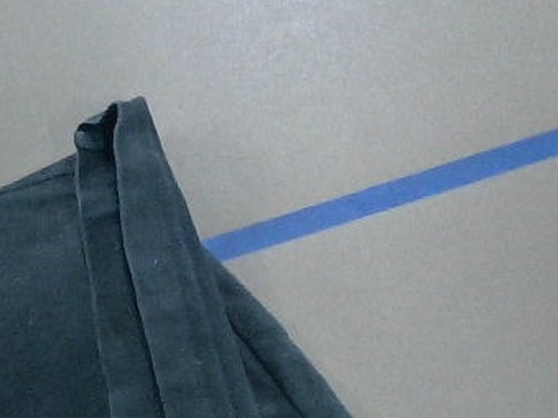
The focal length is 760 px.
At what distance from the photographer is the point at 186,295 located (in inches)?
10.00

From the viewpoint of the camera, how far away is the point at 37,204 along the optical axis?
271 mm

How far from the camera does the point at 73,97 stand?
0.946 feet

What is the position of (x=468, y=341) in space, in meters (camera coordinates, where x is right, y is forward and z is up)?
(0.067, 0.275, -0.047)

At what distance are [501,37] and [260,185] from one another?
10.8 centimetres

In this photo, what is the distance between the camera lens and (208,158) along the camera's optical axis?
28.5 cm

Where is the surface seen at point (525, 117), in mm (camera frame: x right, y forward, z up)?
(91, 297, 33)

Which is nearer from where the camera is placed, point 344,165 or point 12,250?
point 12,250

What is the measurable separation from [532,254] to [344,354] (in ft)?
0.253

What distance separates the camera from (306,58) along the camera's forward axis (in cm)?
29.8

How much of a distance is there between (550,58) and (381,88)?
65 millimetres

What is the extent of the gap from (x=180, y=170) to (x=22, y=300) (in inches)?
2.94

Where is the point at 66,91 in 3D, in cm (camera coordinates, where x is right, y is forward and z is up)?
(-8.1, 28.9, 4.5)

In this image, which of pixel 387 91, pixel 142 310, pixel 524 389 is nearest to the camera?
pixel 142 310

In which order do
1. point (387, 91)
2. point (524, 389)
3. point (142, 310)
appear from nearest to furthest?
point (142, 310) → point (524, 389) → point (387, 91)

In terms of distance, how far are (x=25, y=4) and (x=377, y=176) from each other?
0.152 meters

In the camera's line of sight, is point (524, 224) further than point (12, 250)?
Yes

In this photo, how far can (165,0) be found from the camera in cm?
30.0

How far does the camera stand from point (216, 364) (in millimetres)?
249

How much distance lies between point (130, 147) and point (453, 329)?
13.1cm

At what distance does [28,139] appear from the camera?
0.929ft

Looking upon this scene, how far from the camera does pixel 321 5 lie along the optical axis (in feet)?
0.996
